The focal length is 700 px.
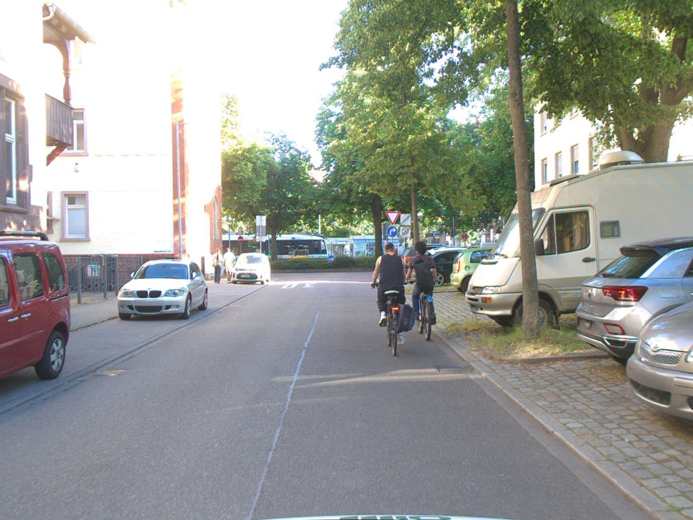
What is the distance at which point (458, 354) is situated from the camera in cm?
1119

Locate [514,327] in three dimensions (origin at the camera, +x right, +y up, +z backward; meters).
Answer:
(2.80, -1.08, -11.60)

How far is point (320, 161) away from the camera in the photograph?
57.4m

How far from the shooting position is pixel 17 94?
16718 millimetres

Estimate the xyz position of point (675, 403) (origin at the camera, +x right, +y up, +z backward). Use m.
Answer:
(2.70, -1.13, -5.71)

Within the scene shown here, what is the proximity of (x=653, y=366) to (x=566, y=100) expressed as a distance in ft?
23.0

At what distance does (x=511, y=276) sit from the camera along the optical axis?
1218 cm

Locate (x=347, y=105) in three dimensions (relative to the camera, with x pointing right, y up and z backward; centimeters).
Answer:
(4, 523, -2492)

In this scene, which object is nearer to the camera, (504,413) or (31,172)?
(504,413)

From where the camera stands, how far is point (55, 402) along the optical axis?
808 cm

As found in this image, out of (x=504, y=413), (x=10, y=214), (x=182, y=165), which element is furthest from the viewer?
(x=182, y=165)

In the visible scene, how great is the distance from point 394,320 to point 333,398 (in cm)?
364

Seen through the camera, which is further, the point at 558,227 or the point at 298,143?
the point at 298,143

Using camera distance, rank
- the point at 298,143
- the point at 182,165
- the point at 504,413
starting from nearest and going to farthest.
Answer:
the point at 504,413 → the point at 182,165 → the point at 298,143

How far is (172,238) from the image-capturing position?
114 feet

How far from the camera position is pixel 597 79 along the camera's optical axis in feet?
35.6

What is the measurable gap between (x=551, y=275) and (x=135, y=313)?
1002 centimetres

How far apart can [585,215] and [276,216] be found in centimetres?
4665

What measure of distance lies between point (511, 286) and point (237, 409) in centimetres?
654

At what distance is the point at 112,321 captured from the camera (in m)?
17.2

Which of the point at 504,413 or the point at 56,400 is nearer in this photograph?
the point at 504,413

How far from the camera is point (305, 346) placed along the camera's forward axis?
12.2 meters

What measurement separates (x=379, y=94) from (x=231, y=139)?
3686 cm
